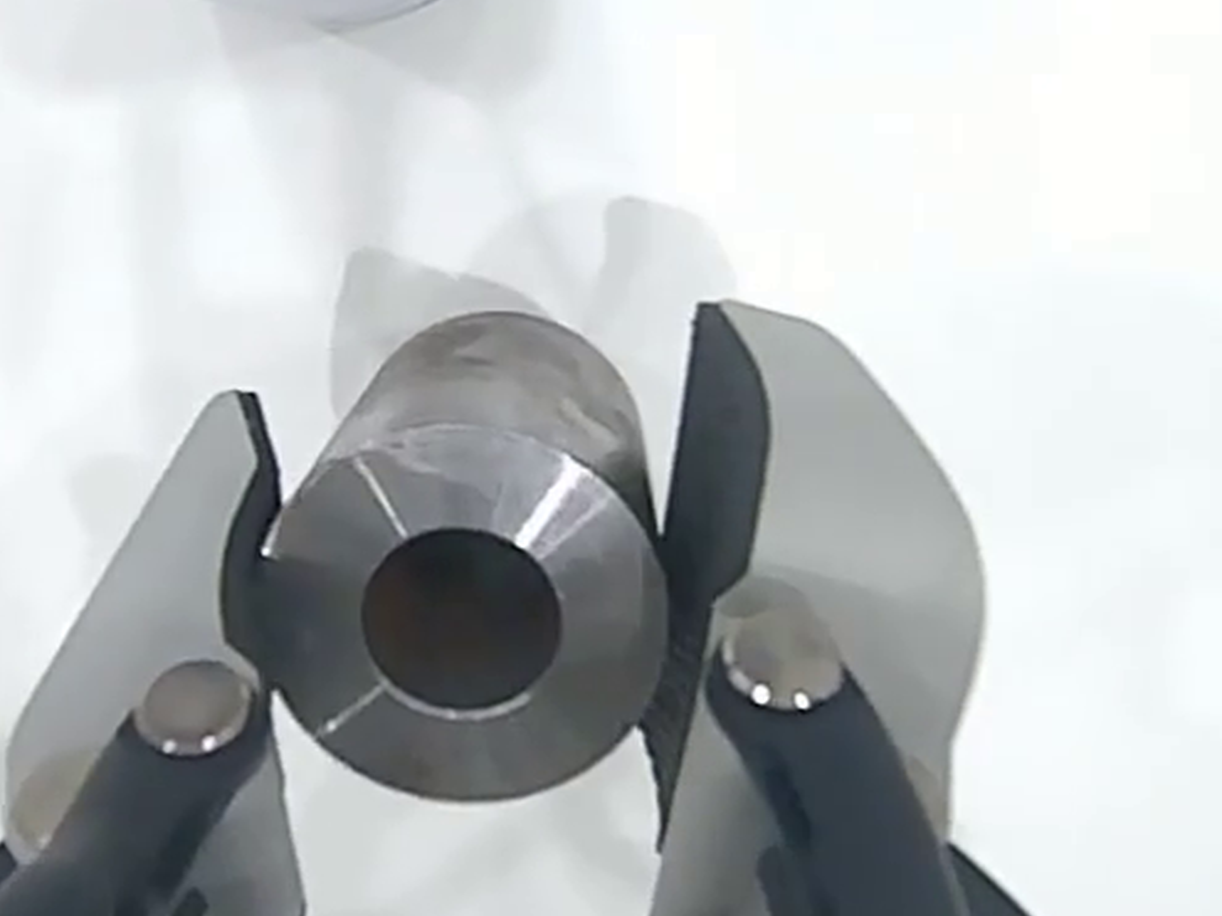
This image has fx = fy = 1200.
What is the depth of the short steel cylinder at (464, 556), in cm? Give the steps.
Actual span ≈ 3.2 cm
Endpoints: (270, 556), (657, 556)
Span in the image = 657 − 270 = 387 px
Distance from the camera = focal length × actual span / span in the image = 1200 × 3.2 / 387 = 9.9 cm
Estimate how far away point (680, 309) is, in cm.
14.7
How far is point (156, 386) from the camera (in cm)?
15.5
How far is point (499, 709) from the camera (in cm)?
10.1
